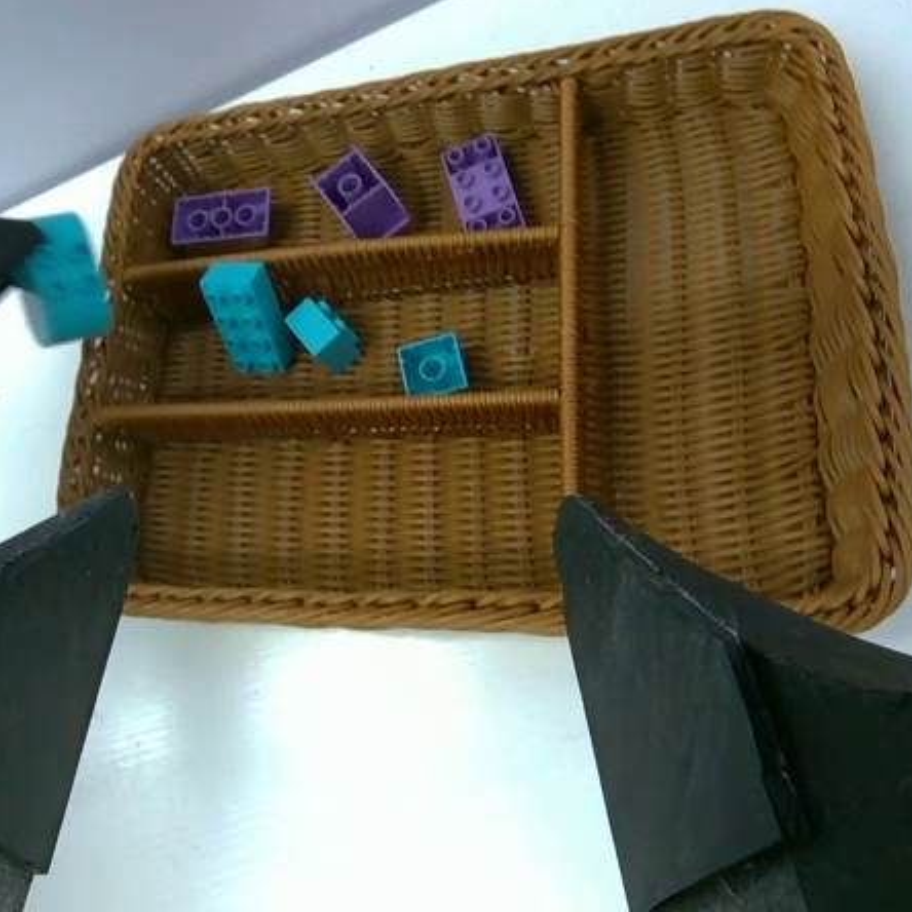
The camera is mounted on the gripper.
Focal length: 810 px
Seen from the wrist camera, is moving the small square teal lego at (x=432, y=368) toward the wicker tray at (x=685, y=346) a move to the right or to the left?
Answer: right
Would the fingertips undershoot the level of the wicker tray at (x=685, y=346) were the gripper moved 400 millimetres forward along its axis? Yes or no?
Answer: no
